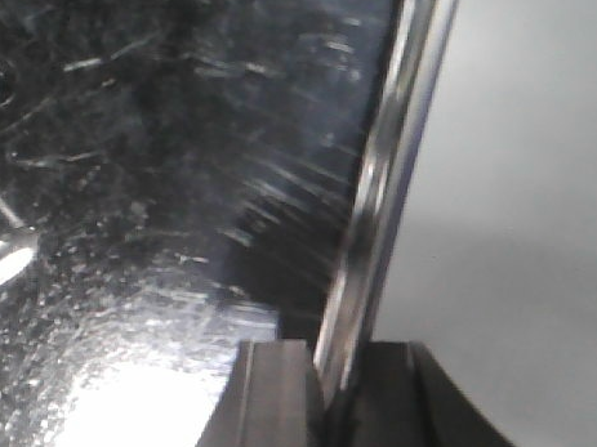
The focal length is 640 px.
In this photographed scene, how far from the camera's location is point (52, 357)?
153 mm

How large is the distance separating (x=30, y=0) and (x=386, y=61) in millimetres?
84

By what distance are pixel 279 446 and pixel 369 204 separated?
0.071m

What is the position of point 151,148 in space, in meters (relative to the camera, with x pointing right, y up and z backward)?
(-0.034, 0.017, -0.150)

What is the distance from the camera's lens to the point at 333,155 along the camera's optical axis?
0.143 meters

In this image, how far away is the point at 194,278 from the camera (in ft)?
0.490

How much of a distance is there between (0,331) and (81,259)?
0.026 metres

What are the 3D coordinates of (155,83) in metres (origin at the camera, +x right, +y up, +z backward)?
(-0.033, 0.032, -0.149)

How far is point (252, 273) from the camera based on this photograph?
0.147m

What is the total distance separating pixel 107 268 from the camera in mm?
151

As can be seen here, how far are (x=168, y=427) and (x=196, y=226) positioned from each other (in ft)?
0.153

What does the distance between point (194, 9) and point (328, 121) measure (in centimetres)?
4.0

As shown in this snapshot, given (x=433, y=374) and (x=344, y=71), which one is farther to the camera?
(x=344, y=71)

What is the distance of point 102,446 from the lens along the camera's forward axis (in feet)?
0.496

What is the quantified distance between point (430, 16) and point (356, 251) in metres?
0.060

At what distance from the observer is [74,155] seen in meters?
0.152

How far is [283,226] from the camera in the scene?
0.145m

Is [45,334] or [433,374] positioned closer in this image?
[433,374]

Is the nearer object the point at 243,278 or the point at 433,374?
the point at 433,374

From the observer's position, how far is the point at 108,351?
0.150 meters

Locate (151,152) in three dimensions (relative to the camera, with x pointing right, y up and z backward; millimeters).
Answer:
(-34, 17, -150)
